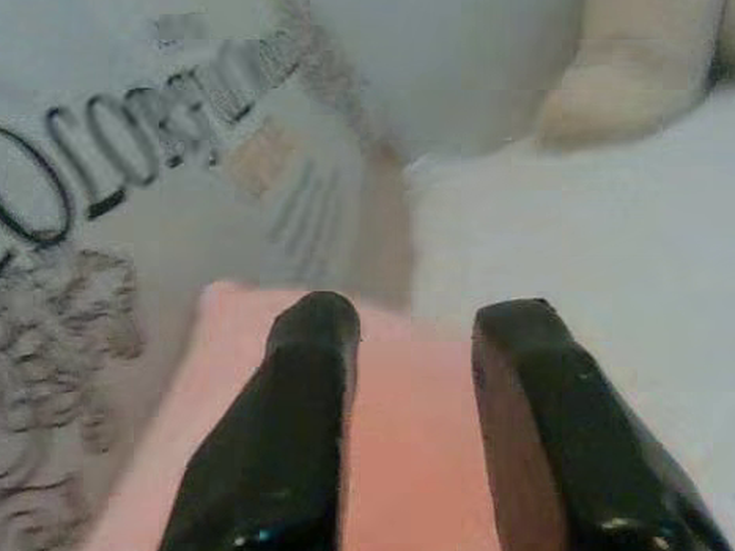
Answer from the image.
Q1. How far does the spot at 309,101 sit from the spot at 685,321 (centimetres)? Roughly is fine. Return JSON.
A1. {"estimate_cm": 49}

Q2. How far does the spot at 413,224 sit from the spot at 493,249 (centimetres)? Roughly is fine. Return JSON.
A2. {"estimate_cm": 16}

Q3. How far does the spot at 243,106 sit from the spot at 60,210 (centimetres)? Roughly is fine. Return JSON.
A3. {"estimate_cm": 30}

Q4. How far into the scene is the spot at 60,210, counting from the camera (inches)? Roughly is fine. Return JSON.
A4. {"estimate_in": 12}

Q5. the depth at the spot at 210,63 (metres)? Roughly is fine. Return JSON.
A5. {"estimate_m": 0.55}

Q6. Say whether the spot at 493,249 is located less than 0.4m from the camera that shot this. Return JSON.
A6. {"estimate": false}

